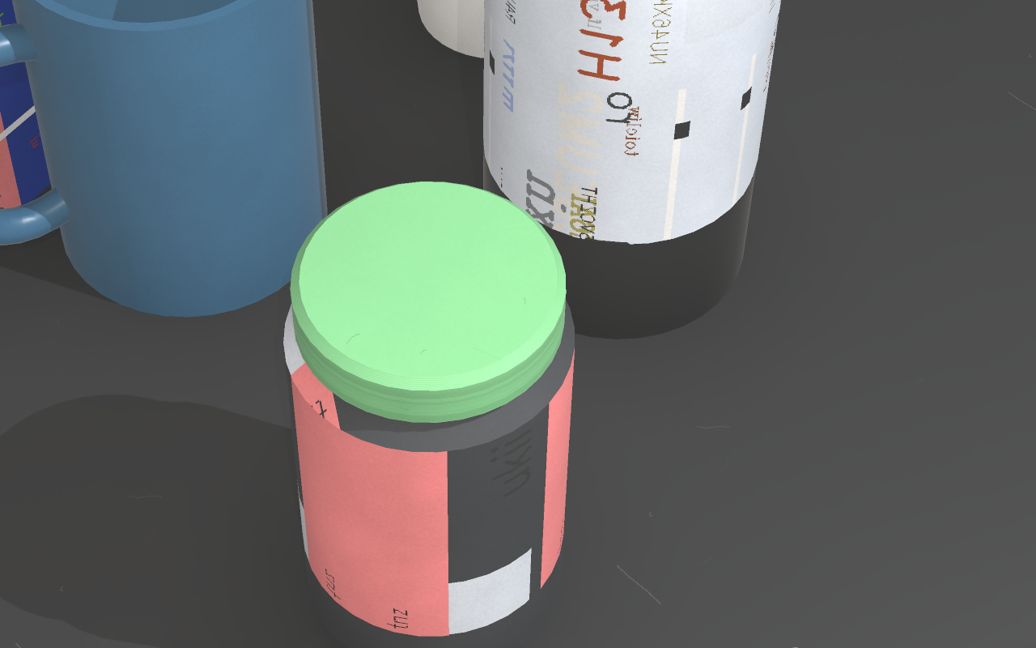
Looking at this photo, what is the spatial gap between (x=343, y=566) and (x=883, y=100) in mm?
258

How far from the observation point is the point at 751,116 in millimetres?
577

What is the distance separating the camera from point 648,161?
1.855 feet

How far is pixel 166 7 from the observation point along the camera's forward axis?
2.071ft

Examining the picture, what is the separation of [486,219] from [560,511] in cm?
8.1

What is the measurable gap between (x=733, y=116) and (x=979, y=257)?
0.374ft

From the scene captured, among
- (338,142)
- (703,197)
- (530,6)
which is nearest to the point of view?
(530,6)

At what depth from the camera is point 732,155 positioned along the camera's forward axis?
580 mm

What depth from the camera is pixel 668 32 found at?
53.1cm

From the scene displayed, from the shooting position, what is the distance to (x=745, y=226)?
0.62 m

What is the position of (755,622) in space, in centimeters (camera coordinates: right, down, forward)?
(6.0, 7.6, 56.2)

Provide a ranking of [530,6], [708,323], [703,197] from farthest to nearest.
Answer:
[708,323], [703,197], [530,6]

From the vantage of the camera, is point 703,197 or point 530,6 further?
point 703,197

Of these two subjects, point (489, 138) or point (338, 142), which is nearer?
point (489, 138)

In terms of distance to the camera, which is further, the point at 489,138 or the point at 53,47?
the point at 489,138

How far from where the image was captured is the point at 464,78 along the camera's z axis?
0.69 metres

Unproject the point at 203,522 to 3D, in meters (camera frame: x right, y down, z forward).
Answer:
(-0.082, 0.052, 0.578)

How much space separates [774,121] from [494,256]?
0.713 ft

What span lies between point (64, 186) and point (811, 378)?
211 mm

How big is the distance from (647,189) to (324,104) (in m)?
0.14

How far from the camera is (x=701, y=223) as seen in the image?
59.2 cm

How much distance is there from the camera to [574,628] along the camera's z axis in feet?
1.84

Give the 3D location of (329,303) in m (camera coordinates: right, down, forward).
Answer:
(-0.040, -0.004, 0.472)
